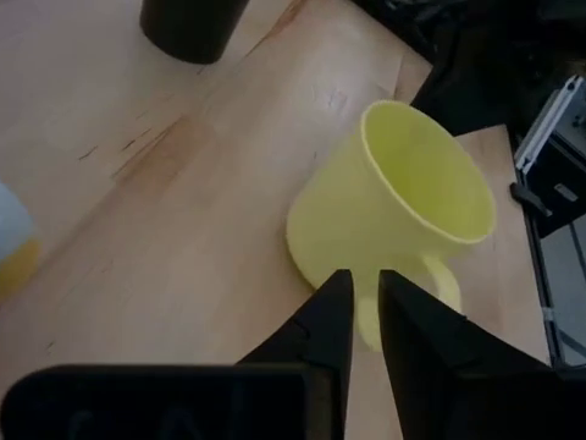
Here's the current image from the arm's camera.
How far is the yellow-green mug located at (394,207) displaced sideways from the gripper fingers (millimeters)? 16 millimeters right
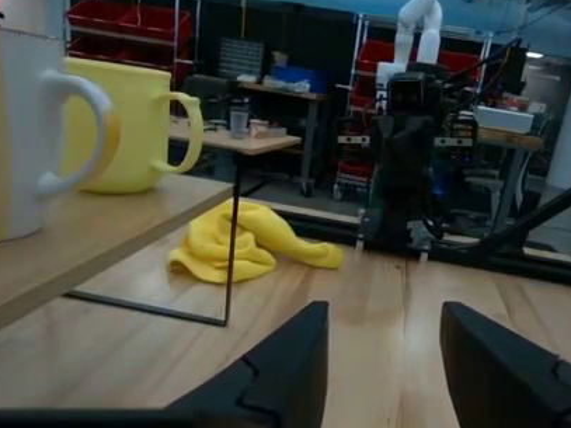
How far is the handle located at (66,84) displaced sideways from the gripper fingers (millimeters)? 150 millimeters left
